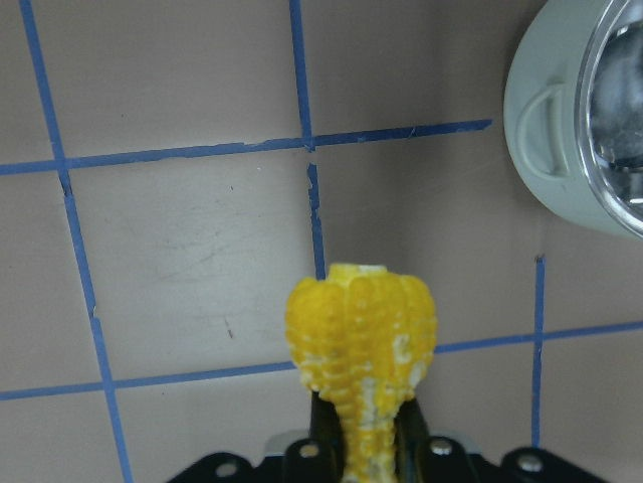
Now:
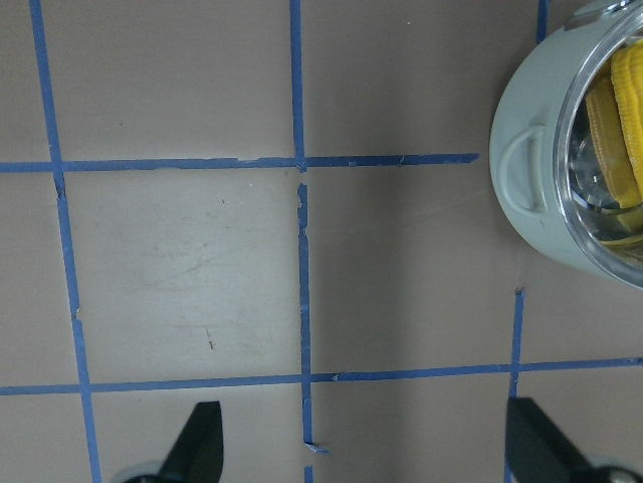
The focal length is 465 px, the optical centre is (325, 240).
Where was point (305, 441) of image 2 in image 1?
hidden
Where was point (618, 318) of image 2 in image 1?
out of view
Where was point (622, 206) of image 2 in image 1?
out of view
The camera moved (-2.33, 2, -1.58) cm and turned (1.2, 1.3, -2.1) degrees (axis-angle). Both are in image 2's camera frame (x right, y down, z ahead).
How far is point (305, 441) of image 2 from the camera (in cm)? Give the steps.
Same point in image 1: hidden, so can't triangulate
Depth ≈ 53.5 cm
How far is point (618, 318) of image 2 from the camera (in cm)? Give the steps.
Same point in image 1: out of view, so can't triangulate
Depth ≈ 53.0 cm
